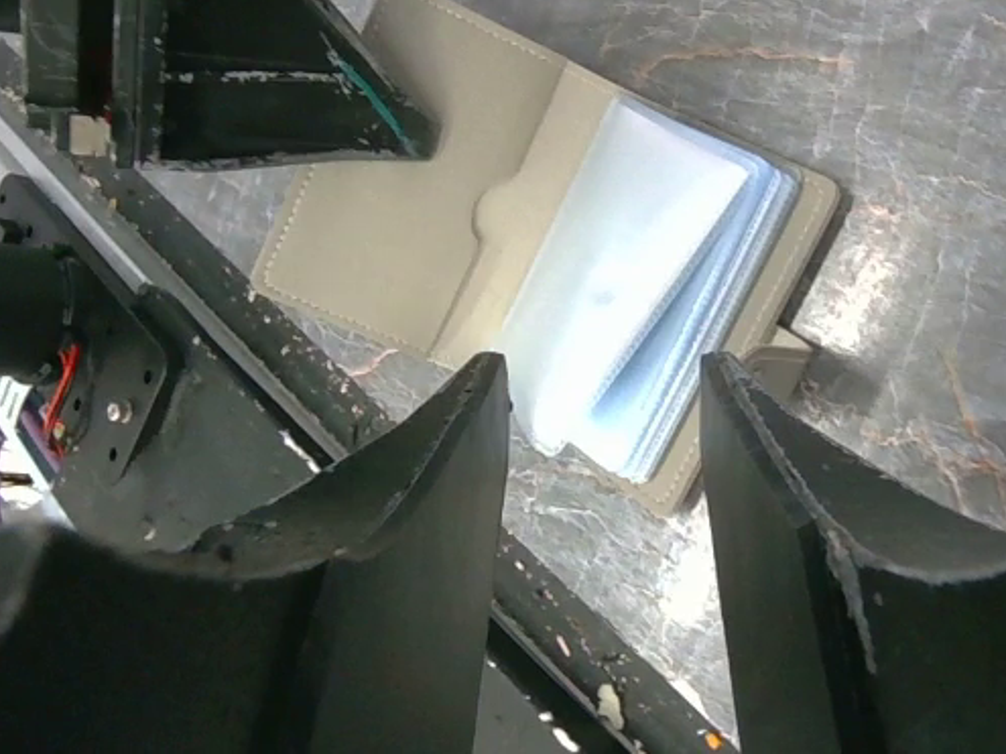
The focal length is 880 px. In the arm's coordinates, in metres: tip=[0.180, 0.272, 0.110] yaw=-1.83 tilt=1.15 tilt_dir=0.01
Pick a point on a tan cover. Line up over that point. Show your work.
Tan cover: at (403, 244)
Spot straight below the gripper: (806, 394)
Gap right in the picture ≈ -0.110 m
Gap up in the picture ≈ 0.046 m
Picture right, in the arm's axes = (cos(yaw), sin(yaw)) = (cos(-1.83), sin(-1.83)) = (-0.256, -0.967)
Picture up, in the arm's axes = (-sin(yaw), cos(yaw)) = (0.967, -0.256)
Move = gap right × picture right + gap up × picture up = -0.110 × (-0.256, -0.967) + 0.046 × (0.967, -0.256) = (0.073, 0.095) m
Target = tip + move = (0.180, 0.272) + (0.073, 0.095) = (0.253, 0.367) m
Distance to move = √(0.073² + 0.095²) = 0.120 m
Already lined up (within 0.02 m)? 0.120 ≥ 0.02, so no
